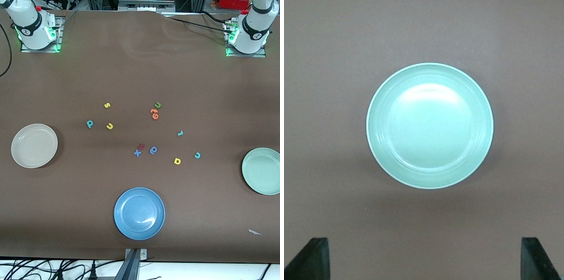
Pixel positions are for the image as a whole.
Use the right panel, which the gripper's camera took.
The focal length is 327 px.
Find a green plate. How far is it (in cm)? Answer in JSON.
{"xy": [429, 126], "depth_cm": 52.6}
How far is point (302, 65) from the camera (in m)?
0.516
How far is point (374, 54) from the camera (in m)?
0.521
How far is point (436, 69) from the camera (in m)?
0.510
